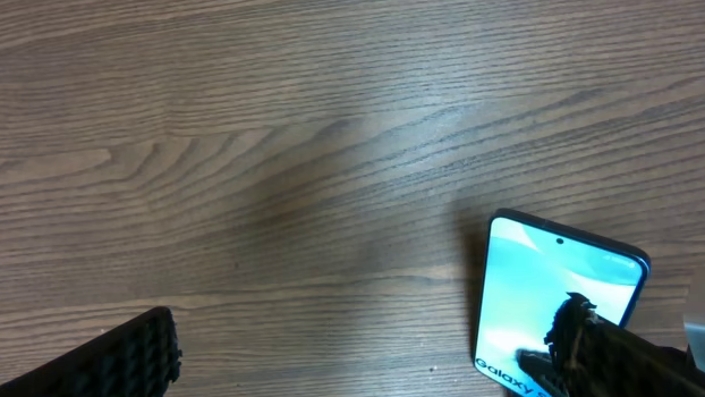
- I'd like the distance from the camera to pixel (178, 244). I need it in cm.
- 29.2 cm
- What depth would a depth sensor at the camera report for pixel (611, 226), in cm?
- 27.8 cm
- How far off is pixel (611, 226) from pixel (178, 244), in cm?
- 33.6 cm
- For this image, determine the depth of pixel (278, 334). I need it in cm.
- 29.7 cm
